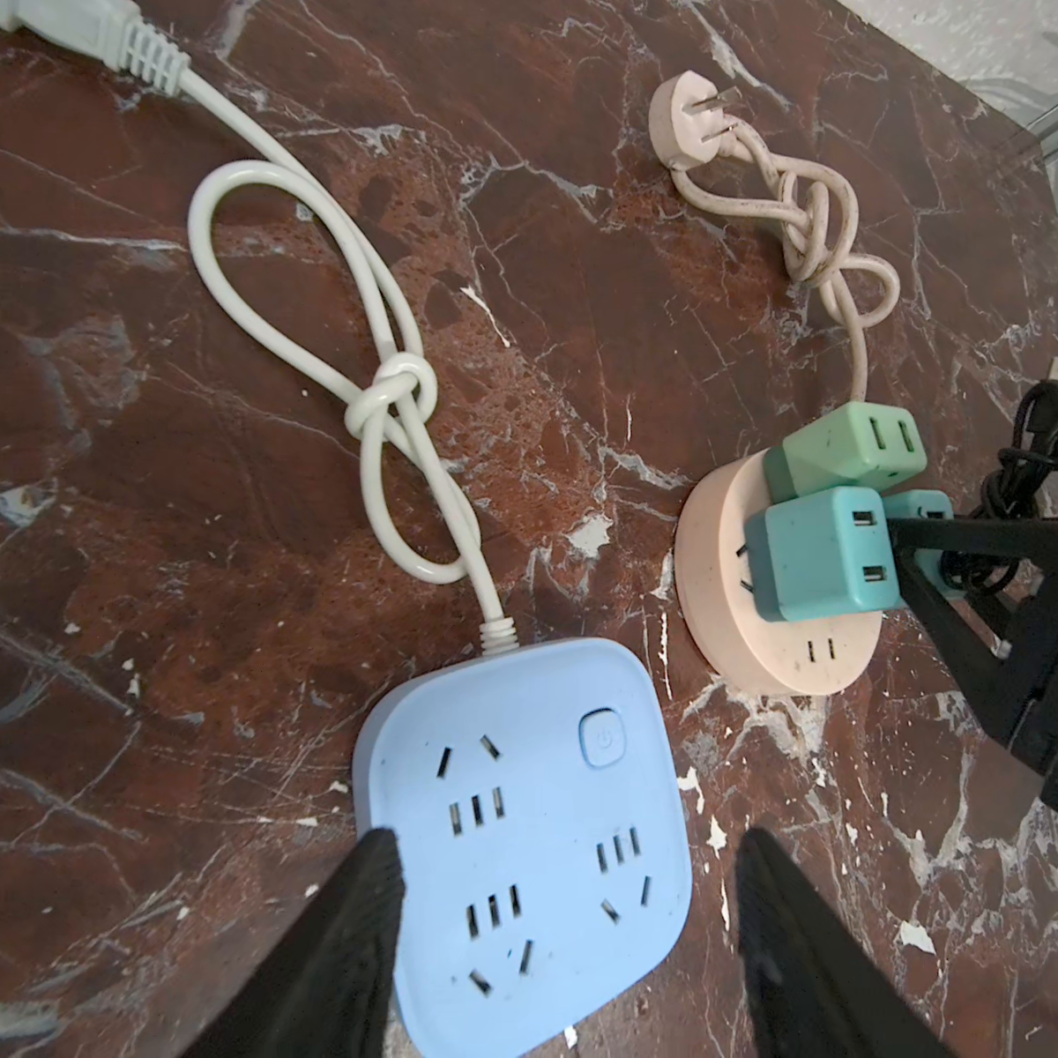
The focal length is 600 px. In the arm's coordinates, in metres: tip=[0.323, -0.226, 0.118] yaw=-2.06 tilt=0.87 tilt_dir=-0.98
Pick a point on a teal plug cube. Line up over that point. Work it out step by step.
Teal plug cube: at (819, 548)
Where the gripper would land: (423, 805)
Error right in the picture ≈ 0.129 m
Error up in the picture ≈ 0.073 m
Picture right, in the arm's axes = (cos(yaw), sin(yaw)) = (cos(-2.06), sin(-2.06)) = (-0.470, -0.883)
Picture up, in the arm's axes = (-sin(yaw), cos(yaw)) = (0.883, -0.470)
Move = error right · picture right + error up · picture up = 0.129 · (-0.470, -0.883) + 0.073 · (0.883, -0.470) = (0.004, -0.148) m
Goal = tip + move = (0.323, -0.226) + (0.004, -0.148) = (0.327, -0.374) m
Length of the move = √(0.004² + (-0.148)²) = 0.148 m
Lined up before moving (within 0.02 m)? 0.148 ≥ 0.02, so no
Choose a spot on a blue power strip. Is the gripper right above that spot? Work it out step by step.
Blue power strip: at (514, 765)
Where the gripper would land: (423, 805)
Error right in the picture ≈ 0.026 m
Error up in the picture ≈ 0.008 m
Picture right, in the arm's axes = (cos(yaw), sin(yaw)) = (cos(-2.06), sin(-2.06)) = (-0.470, -0.883)
Picture up, in the arm's axes = (-sin(yaw), cos(yaw)) = (0.883, -0.470)
Move = error right · picture right + error up · picture up = 0.026 · (-0.470, -0.883) + 0.008 · (0.883, -0.470) = (-0.005, -0.027) m
Goal = tip + move = (0.323, -0.226) + (-0.005, -0.027) = (0.318, -0.253) m
Length of the move = √((-0.005)² + (-0.027)²) = 0.027 m
Lined up (within 0.02 m)? 0.027 ≥ 0.02, so no
